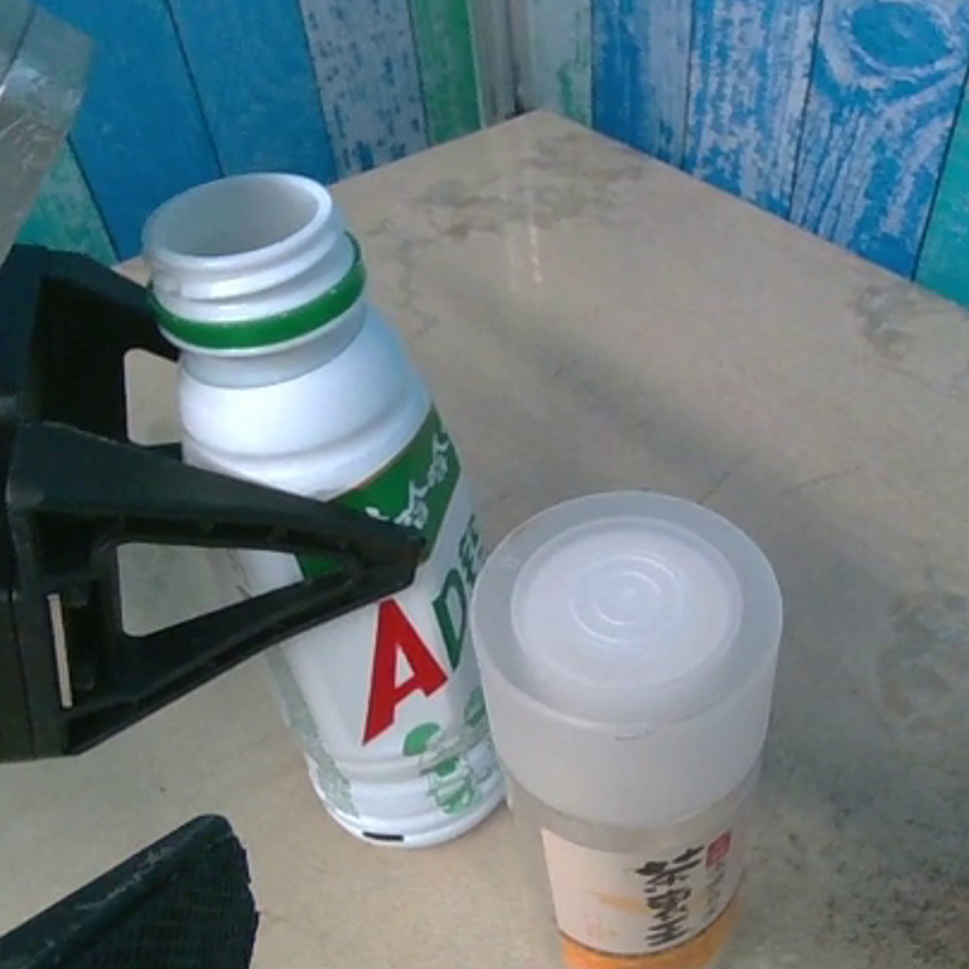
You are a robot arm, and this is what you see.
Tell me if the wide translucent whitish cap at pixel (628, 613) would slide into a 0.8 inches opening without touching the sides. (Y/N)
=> N
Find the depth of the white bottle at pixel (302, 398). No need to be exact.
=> 7 inches
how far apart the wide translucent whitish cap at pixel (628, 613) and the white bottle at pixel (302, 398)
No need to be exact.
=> 3 inches
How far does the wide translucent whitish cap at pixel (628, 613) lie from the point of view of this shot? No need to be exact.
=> 7 inches
